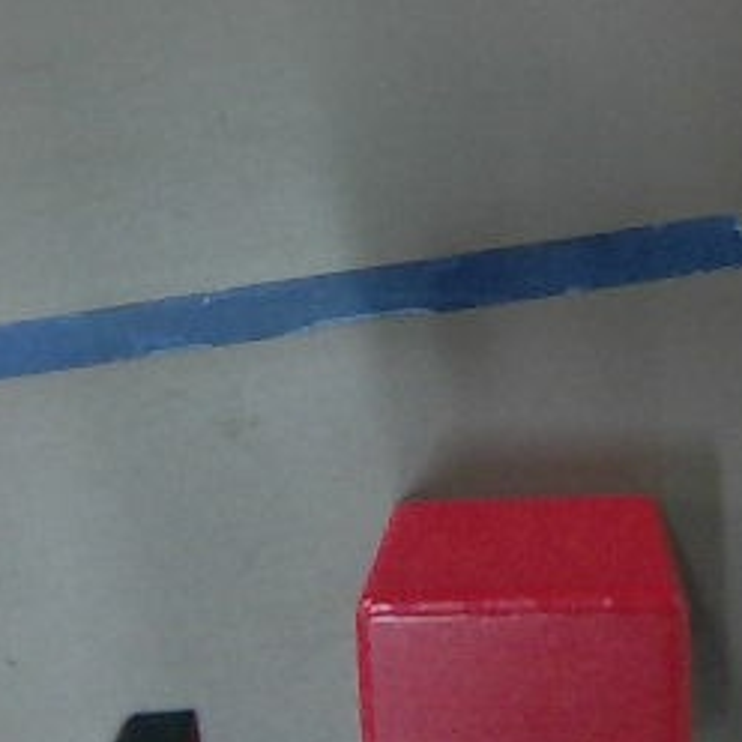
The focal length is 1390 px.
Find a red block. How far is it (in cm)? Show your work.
Position in the image: (522, 620)
Opposite edges: (364, 704), (690, 698)
Size in the image = √((690 - 364)² + (704 - 698)²) = 326 px
Real size ≈ 4.8 cm
Distance from the camera = focal length · real size / size in the image = 1390 · 4.8 / 326 = 20.5 cm
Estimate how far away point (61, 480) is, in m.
0.253
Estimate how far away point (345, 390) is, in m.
0.250
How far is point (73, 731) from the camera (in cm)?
25.9
